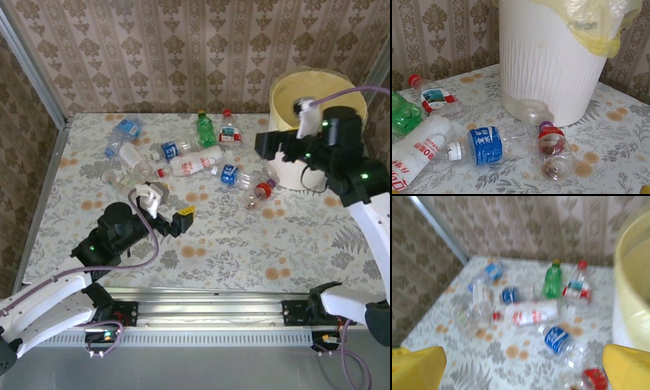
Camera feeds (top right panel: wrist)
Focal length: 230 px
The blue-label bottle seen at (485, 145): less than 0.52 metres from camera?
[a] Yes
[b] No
[a]
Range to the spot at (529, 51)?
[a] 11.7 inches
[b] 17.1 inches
[b]
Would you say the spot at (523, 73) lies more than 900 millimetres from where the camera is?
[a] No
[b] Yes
[a]
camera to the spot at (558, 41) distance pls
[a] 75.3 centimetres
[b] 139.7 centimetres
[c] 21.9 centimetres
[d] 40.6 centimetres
[d]
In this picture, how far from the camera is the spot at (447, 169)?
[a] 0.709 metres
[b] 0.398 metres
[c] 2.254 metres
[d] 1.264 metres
[b]
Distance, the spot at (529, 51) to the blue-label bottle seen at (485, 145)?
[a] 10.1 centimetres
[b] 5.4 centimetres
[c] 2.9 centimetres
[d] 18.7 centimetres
[d]
